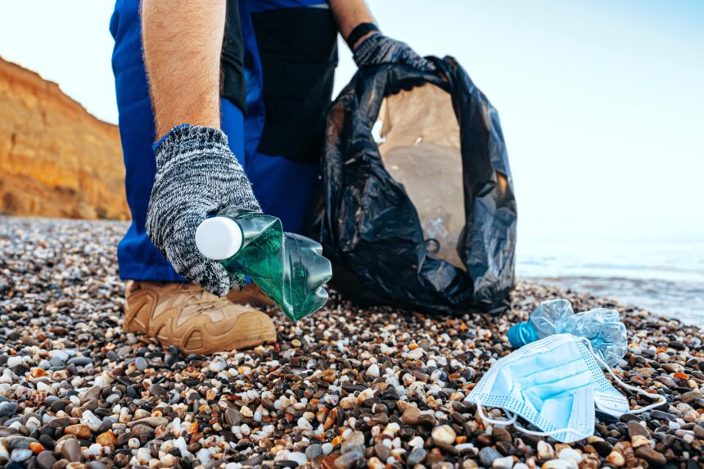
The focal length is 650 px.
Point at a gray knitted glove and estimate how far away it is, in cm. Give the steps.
Location: (196, 199)
Edges: (194, 282), (196, 127)
Size in pixels = √((196 − 194)² + (282 − 127)²) = 155 px
Real size ≈ 17.3 cm
Depth = focal length × real size ÷ size in pixels = 650 × 17.3 ÷ 155 = 72.5 cm
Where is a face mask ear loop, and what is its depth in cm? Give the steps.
Location: (521, 427)
Edges: (479, 414), (584, 436)
Size in pixels = √((584 − 479)² + (436 − 414)²) = 107 px
Real size ≈ 11.1 cm
Depth = focal length × real size ÷ size in pixels = 650 × 11.1 ÷ 107 = 67.4 cm
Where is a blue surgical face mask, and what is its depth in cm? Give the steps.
Location: (553, 388)
Edges: (476, 385), (665, 399)
Size in pixels = √((665 − 476)² + (399 − 385)²) = 190 px
Real size ≈ 20.8 cm
Depth = focal length × real size ÷ size in pixels = 650 × 20.8 ÷ 190 = 71.2 cm
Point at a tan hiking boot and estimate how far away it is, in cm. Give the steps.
Location: (193, 318)
Edges: (126, 304), (275, 336)
Size in pixels = √((275 − 126)² + (336 − 304)²) = 152 px
Real size ≈ 22.3 cm
Depth = focal length × real size ÷ size in pixels = 650 × 22.3 ÷ 152 = 95.4 cm
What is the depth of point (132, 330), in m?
1.03
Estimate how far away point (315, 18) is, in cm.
120.2
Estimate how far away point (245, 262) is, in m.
0.68
